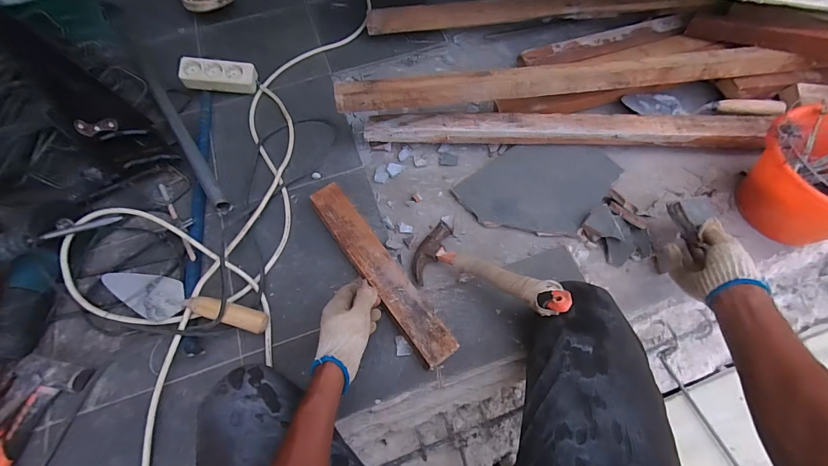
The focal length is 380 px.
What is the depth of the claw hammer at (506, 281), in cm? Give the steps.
Edges: (425, 236), (567, 312)
Real size across the line of sight: about 26.3 cm
Size in the image = sqrt((567 - 425)^2 + (312 - 236)^2) = 161 px
Distance = focal length * real size / size in the image = 380 * 26.3 / 161 = 62.1 cm
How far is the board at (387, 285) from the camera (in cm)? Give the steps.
Edges: (317, 189), (446, 359)
Real size across the line of sight: about 36.5 cm
Size in the image = sqrt((446 - 317)^2 + (359 - 189)^2) = 213 px
Distance = focal length * real size / size in the image = 380 * 36.5 / 213 = 65.1 cm
